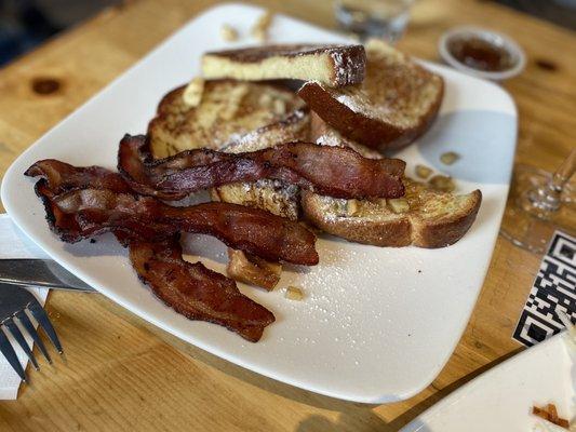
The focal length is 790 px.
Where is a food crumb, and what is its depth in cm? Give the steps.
Pixel: (550, 415)
Edges: (533, 406), (568, 424)
Size in the image = √((568 − 533)² + (424 − 406)²) = 39 px
True size ≈ 2.0 cm
Depth = focal length × true size ÷ size in the image = 790 × 2.0 ÷ 39 = 40.5 cm
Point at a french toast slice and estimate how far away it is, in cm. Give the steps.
Pixel: (389, 215)
Edges: (303, 191), (467, 230)
Size in the image = √((467 − 303)² + (230 − 191)²) = 169 px
True size ≈ 9.2 cm
Depth = focal length × true size ÷ size in the image = 790 × 9.2 ÷ 169 = 43.0 cm
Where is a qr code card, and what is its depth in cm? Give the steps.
Pixel: (550, 293)
Edges: (531, 346), (570, 235)
Size in the image = √((570 − 531)² + (346 − 235)²) = 118 px
True size ≈ 6.7 cm
Depth = focal length × true size ÷ size in the image = 790 × 6.7 ÷ 118 = 44.9 cm
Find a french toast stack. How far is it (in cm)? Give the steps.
Pixel: (317, 116)
Edges: (174, 90), (479, 193)
Size in the image = √((479 − 174)² + (193 − 90)²) = 322 px
True size ≈ 19.1 cm
Depth = focal length × true size ÷ size in the image = 790 × 19.1 ÷ 322 = 46.9 cm
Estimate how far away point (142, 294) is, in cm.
40.6
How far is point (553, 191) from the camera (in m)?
0.50
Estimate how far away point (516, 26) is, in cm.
66.1
